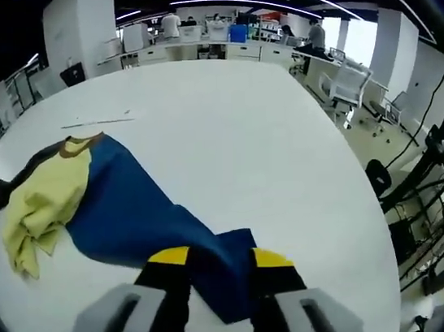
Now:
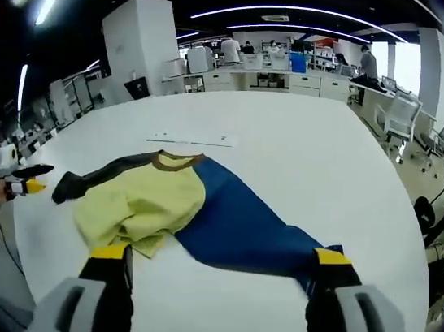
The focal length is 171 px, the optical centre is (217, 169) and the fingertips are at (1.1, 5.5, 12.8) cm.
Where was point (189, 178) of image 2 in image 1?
[82, 162]
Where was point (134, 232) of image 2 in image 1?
[33, 230]
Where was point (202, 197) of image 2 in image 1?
[85, 180]
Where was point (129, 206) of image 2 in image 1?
[27, 203]
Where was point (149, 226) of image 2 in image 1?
[41, 221]
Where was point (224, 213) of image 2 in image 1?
[109, 195]
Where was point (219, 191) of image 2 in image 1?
[104, 171]
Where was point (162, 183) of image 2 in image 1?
[58, 172]
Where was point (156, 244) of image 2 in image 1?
[53, 239]
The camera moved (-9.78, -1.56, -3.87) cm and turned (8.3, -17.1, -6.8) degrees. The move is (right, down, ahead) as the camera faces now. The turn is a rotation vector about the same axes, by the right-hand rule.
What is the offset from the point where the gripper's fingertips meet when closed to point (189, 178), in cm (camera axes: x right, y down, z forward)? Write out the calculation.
Match in image 1: (82, 162)
Lens distortion: too large to triangulate
Depth ≈ 32.6 cm
Right of the camera = (x - centre x) * depth / focal length = (189 - 217) * 32.6 / 171 = -5.3 cm
Down from the camera = (y - centre y) * depth / focal length = (178 - 169) * 32.6 / 171 = 1.7 cm
Offset = (right, down, depth) - fingertips = (-5.3, 1.7, 32.6) - (1.1, 5.5, 12.8) = (-6.4, -3.8, 19.8) cm
Between the fingers? no
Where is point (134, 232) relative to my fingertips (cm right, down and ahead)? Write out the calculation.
Match in image 1: (33, 230)
Lens distortion: too large to triangulate
Depth ≈ 21.1 cm
Right of the camera ≈ -11.7 cm
Down from the camera ≈ 9.0 cm
Offset = (right, down, depth) - fingertips = (-11.7, 9.0, 21.1) - (1.1, 5.5, 12.8) = (-12.8, 3.5, 8.3) cm
Between the fingers? no
